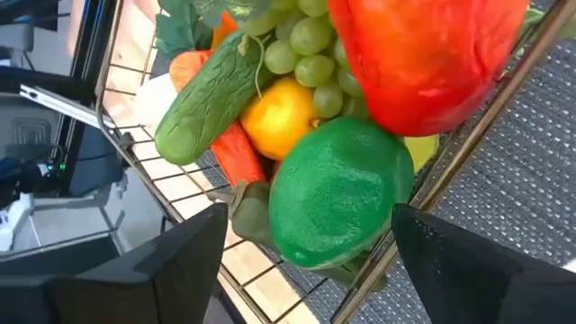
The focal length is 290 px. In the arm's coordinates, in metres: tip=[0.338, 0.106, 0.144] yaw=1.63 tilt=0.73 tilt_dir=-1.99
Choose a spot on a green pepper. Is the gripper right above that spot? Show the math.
Green pepper: pixel (337, 194)
Going straight down, the gripper lands at: (336, 205)
Error right in the picture ≈ 0.000 m
Error up in the picture ≈ 0.004 m
Picture right, in the arm's axes = (cos(yaw), sin(yaw)) = (cos(1.63), sin(1.63)) = (-0.059, 0.998)
Picture up, in the arm's axes = (-sin(yaw), cos(yaw)) = (-0.998, -0.059)
Move = error right * picture right + error up * picture up = 0.000 * (-0.059, 0.998) + 0.004 * (-0.998, -0.059) = (-0.004, 0.000) m
New position = tip + move = (0.338, 0.106) + (-0.004, 0.000) = (0.334, 0.106) m
Distance to move = sqrt((-0.004)^2 + 0.000^2) = 0.004 m
Lined up (within 0.02 m)? 0.004 < 0.02, so yes
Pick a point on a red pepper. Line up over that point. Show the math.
Red pepper: pixel (423, 54)
Going straight down, the gripper lands at: (336, 205)
Error right in the picture ≈ 0.036 m
Error up in the picture ≈ 0.054 m
Picture right, in the arm's axes = (cos(yaw), sin(yaw)) = (cos(1.63), sin(1.63)) = (-0.059, 0.998)
Picture up, in the arm's axes = (-sin(yaw), cos(yaw)) = (-0.998, -0.059)
Move = error right * picture right + error up * picture up = 0.036 * (-0.059, 0.998) + 0.054 * (-0.998, -0.059) = (-0.056, 0.033) m
New position = tip + move = (0.338, 0.106) + (-0.056, 0.033) = (0.282, 0.139) m
Distance to move = sqrt((-0.056)^2 + 0.033^2) = 0.065 m
Lined up before moving (within 0.02 m)? 0.065 >= 0.02, so no
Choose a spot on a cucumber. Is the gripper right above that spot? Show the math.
Cucumber: pixel (211, 103)
Going straight down, the gripper lands at: (336, 205)
Error right in the picture ≈ -0.078 m
Error up in the picture ≈ 0.050 m
Picture right, in the arm's axes = (cos(yaw), sin(yaw)) = (cos(1.63), sin(1.63)) = (-0.059, 0.998)
Picture up, in the arm's axes = (-sin(yaw), cos(yaw)) = (-0.998, -0.059)
Move = error right * picture right + error up * picture up = -0.078 * (-0.059, 0.998) + 0.050 * (-0.998, -0.059) = (-0.045, -0.081) m
New position = tip + move = (0.338, 0.106) + (-0.045, -0.081) = (0.293, 0.025) m
Distance to move = sqrt((-0.045)^2 + (-0.081)^2) = 0.093 m
Lined up (within 0.02 m)? 0.093 >= 0.02, so no
